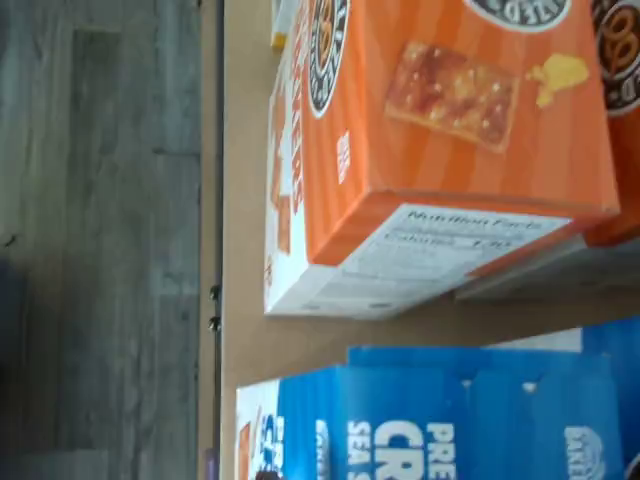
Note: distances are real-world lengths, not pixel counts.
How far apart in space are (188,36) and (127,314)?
0.550m

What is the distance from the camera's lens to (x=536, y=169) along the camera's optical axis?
0.509 feet

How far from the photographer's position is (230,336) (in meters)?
0.337

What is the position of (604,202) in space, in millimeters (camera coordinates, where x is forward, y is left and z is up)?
(157, -72, 13)

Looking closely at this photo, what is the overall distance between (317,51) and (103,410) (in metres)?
0.898

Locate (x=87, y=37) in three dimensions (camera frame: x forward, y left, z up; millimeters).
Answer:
(1131, 449, 397)

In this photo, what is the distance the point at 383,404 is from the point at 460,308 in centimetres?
24.3

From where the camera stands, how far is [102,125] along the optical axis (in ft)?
3.582

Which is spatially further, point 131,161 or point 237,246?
point 131,161

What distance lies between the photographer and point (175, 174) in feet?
3.602

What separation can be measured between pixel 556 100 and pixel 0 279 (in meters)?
1.020

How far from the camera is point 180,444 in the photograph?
0.981 metres

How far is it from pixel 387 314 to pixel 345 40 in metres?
0.183

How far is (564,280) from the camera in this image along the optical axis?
0.308 m

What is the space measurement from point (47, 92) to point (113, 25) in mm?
183

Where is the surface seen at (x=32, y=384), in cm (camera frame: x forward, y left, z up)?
(95.8, 46.7, -21.1)

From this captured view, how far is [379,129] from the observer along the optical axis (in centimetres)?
15.1

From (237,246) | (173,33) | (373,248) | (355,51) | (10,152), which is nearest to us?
(355,51)

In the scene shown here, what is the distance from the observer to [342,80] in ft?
0.574

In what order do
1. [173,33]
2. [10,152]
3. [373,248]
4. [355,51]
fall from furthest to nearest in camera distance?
[173,33] > [10,152] > [373,248] > [355,51]

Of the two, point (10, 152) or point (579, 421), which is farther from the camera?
point (10, 152)

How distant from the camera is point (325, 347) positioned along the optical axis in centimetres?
34.5

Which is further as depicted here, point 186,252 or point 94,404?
point 186,252
